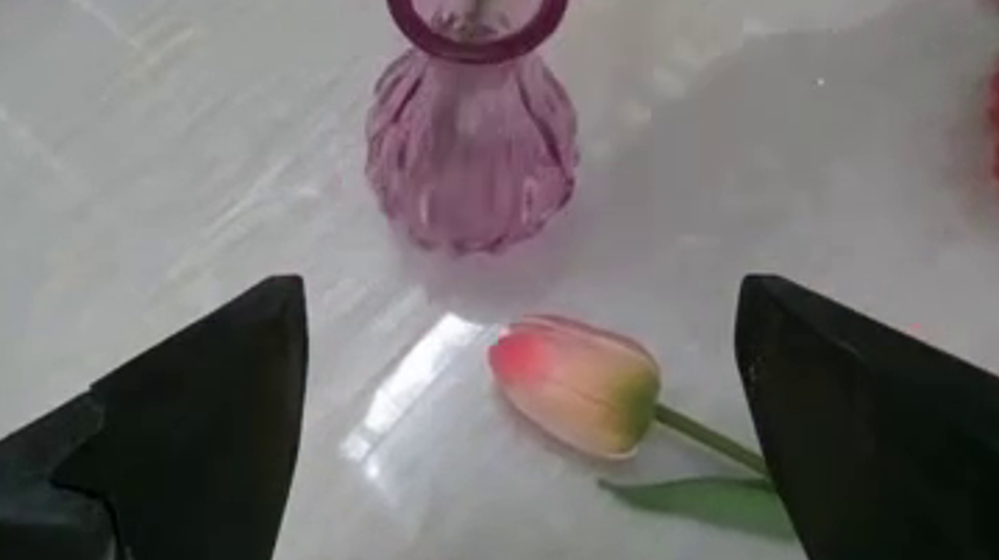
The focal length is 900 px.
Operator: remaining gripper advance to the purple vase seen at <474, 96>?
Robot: approx. 10.0 cm
